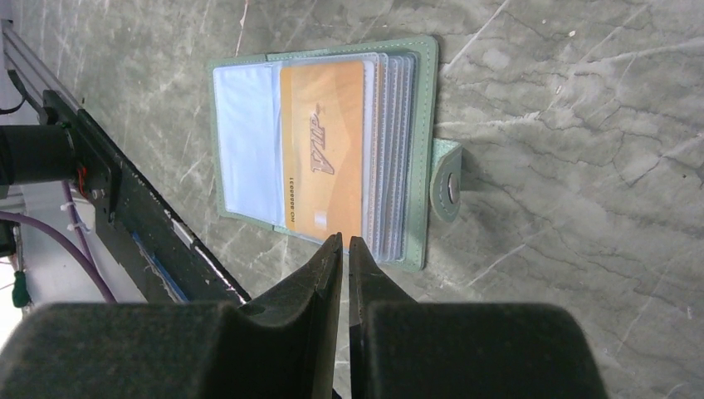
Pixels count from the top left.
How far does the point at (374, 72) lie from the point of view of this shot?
150 mm.

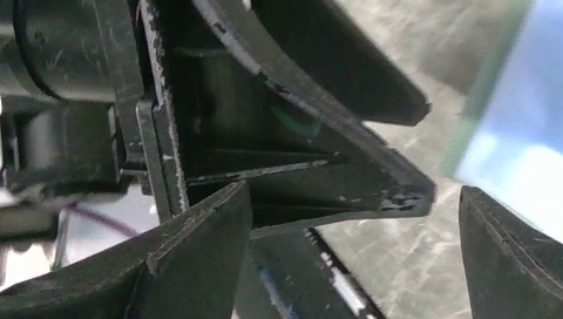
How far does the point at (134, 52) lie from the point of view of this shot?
152 mm.

